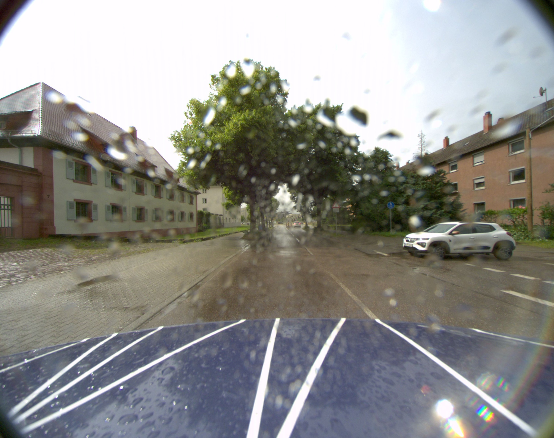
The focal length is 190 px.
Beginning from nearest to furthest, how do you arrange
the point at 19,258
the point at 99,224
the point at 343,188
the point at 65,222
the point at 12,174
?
the point at 19,258
the point at 12,174
the point at 65,222
the point at 99,224
the point at 343,188

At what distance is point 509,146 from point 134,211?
3780 centimetres

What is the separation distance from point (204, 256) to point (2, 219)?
48.9 ft

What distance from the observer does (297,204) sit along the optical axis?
41.8m

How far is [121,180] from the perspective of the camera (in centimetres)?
1871

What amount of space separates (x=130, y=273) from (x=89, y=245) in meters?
8.43

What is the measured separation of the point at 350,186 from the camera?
2928cm

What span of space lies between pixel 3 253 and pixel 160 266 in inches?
306

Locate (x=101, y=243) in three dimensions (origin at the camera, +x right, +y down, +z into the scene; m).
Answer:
(-11.25, 1.45, 12.42)

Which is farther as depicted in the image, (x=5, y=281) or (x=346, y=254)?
(x=346, y=254)

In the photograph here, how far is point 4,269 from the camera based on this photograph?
240 inches

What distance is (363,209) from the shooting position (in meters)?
20.7

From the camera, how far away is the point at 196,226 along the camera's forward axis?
3503 centimetres

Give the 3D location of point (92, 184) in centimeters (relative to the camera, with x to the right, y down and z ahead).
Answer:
(-1508, -297, 1584)

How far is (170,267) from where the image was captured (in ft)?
22.9

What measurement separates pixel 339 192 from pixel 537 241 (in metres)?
16.2

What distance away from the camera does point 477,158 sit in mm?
21845

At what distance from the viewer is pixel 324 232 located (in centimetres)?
2354

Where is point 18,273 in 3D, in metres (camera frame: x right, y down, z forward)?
(-7.66, 1.55, 5.73)

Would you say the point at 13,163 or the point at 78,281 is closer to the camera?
the point at 78,281

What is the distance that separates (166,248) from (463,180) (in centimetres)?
3195

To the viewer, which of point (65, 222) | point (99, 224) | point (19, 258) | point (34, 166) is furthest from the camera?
point (99, 224)

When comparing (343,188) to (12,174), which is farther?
(343,188)
